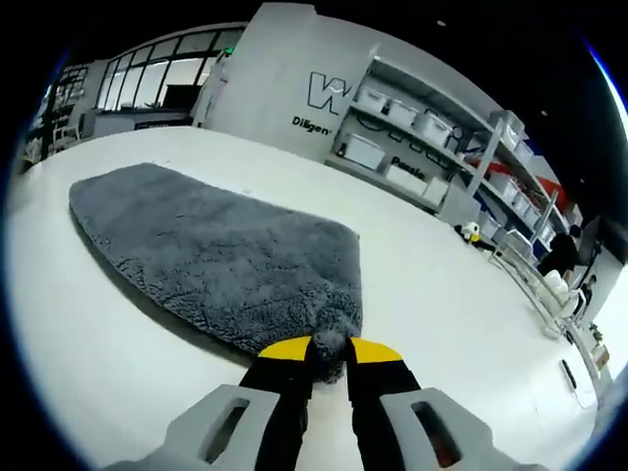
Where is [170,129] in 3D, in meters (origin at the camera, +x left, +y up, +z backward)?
(0.674, 0.503, -0.608)

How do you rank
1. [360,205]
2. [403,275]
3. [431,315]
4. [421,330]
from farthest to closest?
[360,205] > [403,275] > [431,315] > [421,330]

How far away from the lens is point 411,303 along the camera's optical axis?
8.80 inches

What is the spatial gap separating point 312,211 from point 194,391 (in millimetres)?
305

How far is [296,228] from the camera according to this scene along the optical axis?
0.187 metres

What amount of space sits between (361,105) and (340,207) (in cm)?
167.4

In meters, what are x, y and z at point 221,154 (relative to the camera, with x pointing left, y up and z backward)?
(0.276, 0.240, -0.466)

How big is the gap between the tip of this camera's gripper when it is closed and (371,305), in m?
0.077

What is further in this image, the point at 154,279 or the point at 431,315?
the point at 431,315

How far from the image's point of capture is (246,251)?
145mm

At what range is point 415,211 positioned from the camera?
0.776m

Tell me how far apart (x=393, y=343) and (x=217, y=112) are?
285.4cm

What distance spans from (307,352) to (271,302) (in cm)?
4.1

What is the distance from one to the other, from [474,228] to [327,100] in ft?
7.073

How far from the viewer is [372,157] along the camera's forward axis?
1967 mm

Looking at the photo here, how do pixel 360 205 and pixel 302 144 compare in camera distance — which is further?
pixel 302 144

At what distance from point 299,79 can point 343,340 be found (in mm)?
2705

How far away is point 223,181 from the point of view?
1.048 ft

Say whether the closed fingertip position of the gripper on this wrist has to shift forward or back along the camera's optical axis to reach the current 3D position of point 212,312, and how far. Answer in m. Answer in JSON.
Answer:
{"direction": "back", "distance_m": 0.028}

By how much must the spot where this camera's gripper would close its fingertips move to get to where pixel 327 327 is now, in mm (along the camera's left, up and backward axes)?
(10, 6, 11)

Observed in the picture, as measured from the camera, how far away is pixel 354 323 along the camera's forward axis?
130 millimetres

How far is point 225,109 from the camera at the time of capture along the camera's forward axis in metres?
1.947

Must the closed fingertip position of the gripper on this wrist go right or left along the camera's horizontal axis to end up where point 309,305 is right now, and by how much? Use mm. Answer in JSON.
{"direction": "left", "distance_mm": 21}

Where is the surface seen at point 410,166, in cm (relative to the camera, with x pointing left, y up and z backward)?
(-106.1, 96.9, -229.4)

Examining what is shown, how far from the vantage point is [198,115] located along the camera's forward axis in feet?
5.589

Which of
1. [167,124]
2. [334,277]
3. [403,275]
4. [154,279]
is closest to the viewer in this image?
[154,279]
